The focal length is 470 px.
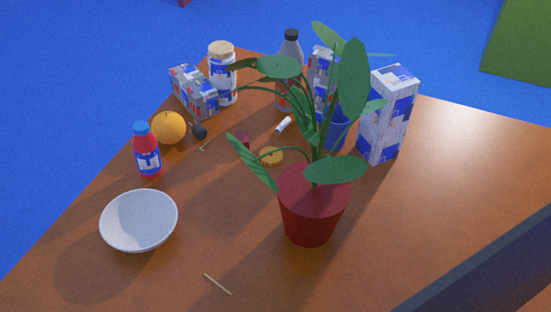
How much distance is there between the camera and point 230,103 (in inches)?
43.91

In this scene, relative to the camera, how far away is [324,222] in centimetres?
77.6

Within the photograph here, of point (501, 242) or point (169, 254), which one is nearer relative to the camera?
point (501, 242)

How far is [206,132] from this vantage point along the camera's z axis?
40.59 inches

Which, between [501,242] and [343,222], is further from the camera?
[343,222]

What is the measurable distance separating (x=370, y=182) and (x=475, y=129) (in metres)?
0.316

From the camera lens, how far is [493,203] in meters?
0.939

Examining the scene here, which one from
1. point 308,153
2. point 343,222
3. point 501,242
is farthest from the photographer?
point 308,153

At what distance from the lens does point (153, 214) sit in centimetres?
88.9

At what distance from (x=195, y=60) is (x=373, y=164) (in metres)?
1.826

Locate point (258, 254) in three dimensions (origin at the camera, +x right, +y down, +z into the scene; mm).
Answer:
(-31, 175, 842)

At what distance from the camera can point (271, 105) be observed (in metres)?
1.129

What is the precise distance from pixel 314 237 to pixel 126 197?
35.5 centimetres

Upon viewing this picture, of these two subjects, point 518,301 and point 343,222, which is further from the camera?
point 343,222

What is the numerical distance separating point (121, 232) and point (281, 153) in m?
0.356

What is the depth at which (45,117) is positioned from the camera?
7.387 feet

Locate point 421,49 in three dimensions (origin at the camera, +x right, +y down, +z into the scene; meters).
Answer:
(0.848, -0.621, 2.756)

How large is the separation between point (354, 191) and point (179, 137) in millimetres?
381

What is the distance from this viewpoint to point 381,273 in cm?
82.2

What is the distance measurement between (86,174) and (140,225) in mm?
1266

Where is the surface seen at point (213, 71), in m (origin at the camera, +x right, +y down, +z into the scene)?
(-0.137, -0.186, 1.050)

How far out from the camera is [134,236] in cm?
85.6

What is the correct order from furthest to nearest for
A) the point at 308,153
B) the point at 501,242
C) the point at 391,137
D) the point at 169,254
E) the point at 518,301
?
the point at 308,153
the point at 391,137
the point at 169,254
the point at 518,301
the point at 501,242
